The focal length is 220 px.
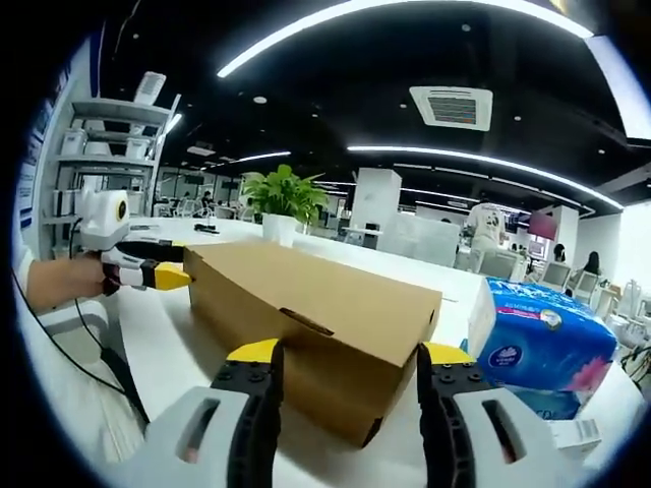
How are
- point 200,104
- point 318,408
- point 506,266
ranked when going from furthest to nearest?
point 200,104 → point 506,266 → point 318,408

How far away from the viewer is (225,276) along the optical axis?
0.160m

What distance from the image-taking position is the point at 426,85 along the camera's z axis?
1.699m

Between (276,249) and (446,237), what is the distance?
1077 millimetres

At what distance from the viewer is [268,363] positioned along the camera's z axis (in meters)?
0.082

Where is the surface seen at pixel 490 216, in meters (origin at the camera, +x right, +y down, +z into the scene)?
(1.853, -0.404, 2.206)

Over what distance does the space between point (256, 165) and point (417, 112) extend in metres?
4.360

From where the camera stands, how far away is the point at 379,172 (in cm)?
582.6

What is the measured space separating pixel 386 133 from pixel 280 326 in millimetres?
3989

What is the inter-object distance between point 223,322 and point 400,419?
185 millimetres

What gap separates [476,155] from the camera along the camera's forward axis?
3.168 metres

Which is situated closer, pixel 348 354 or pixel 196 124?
pixel 348 354

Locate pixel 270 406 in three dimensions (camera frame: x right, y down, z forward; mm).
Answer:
(-28, 60, 62)

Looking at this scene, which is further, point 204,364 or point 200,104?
point 200,104

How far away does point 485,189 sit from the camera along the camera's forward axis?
4.537 meters

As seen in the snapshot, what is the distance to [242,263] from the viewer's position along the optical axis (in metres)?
0.199

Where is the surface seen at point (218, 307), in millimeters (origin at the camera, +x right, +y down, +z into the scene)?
(-122, 58, 177)

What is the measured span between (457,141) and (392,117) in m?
1.226

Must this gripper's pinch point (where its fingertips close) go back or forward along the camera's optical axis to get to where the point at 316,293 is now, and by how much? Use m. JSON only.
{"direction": "forward", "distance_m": 0.026}

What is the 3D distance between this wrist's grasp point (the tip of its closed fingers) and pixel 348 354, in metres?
0.036

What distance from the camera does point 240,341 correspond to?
6.10 inches

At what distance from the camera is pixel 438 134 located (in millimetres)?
2946

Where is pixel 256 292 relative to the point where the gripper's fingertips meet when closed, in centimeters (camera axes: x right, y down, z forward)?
(-7.1, -2.5, 0.9)

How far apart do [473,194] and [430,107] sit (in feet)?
11.538

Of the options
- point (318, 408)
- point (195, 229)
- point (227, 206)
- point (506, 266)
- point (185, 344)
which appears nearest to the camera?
point (318, 408)

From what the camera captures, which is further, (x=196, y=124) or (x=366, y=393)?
(x=196, y=124)

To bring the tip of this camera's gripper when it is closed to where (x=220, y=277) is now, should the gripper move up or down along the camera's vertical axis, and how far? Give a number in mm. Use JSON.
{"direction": "up", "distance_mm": 30}
